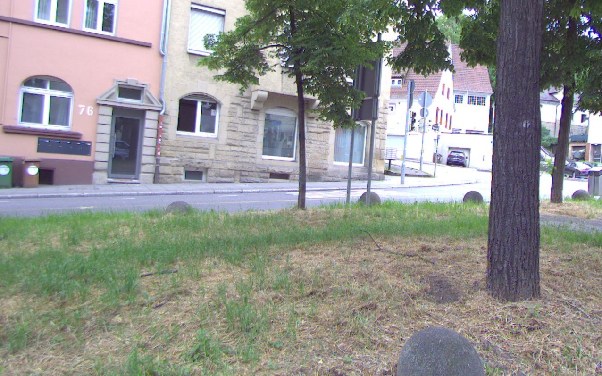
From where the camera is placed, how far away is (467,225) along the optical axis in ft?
22.3

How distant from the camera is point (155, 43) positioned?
663 inches

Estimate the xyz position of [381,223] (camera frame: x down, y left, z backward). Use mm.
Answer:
(478, -1143, -6548)

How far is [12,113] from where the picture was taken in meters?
15.2

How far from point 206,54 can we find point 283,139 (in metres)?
12.0

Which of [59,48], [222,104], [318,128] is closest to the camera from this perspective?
[59,48]

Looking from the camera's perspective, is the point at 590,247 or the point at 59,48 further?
the point at 59,48

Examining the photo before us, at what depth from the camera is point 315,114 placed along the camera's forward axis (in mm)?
8698

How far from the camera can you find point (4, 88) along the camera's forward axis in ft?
49.4

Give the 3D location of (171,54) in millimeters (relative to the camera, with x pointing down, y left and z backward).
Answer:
(-4698, 4674, -17061)

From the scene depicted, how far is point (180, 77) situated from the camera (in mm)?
17288

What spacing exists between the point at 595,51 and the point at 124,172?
1490 centimetres

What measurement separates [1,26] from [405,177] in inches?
630

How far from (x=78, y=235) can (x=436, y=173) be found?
2139cm

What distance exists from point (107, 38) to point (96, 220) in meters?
11.6

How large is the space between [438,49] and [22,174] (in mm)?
13874

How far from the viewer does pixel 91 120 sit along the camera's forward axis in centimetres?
1620

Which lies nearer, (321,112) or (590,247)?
(590,247)

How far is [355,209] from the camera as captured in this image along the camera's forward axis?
8.54 meters

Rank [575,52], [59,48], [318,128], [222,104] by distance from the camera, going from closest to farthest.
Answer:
[575,52]
[59,48]
[222,104]
[318,128]

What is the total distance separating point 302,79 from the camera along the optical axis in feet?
28.6

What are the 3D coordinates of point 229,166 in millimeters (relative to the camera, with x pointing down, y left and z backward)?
(-832, 2727, -18312)
